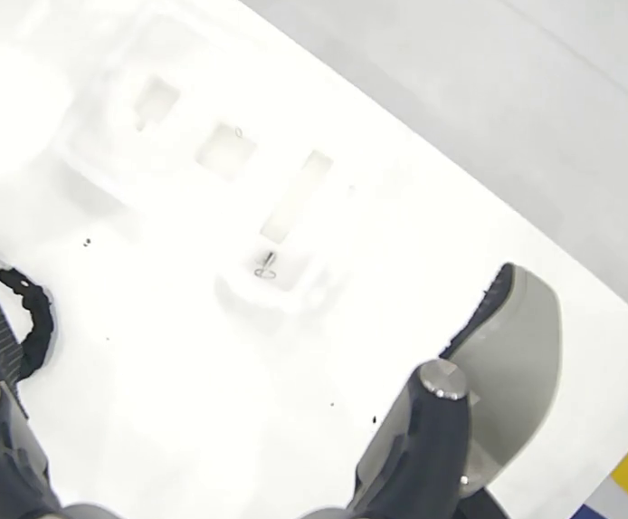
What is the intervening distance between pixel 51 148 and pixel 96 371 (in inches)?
9.39

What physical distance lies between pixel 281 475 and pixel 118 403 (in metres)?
0.183

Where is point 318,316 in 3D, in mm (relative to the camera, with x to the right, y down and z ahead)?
(2, 57, 446)

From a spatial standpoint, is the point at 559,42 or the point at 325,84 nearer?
the point at 325,84

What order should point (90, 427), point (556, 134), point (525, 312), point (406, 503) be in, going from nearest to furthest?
1. point (406, 503)
2. point (525, 312)
3. point (90, 427)
4. point (556, 134)

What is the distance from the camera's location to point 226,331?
438mm

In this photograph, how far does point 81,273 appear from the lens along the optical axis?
42.9 centimetres

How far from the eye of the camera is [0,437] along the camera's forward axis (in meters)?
0.070

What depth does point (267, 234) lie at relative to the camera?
1.371ft

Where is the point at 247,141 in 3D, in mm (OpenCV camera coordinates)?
(-67, -117, 424)

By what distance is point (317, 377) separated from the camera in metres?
0.442

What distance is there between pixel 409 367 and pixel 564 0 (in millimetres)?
1137

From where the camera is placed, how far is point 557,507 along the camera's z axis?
447mm

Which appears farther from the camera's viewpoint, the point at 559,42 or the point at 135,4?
the point at 559,42

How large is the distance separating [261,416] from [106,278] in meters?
0.217

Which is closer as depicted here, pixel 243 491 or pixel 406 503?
pixel 406 503

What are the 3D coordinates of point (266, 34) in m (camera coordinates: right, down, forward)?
(-0.049, -0.234, 0.442)

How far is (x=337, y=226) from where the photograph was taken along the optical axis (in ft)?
1.374

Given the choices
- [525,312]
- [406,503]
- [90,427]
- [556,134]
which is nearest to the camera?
[406,503]

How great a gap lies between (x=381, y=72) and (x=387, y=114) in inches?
29.42

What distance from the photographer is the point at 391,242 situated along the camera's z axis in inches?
17.91

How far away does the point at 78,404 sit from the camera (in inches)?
16.56

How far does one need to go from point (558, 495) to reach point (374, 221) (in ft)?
1.038
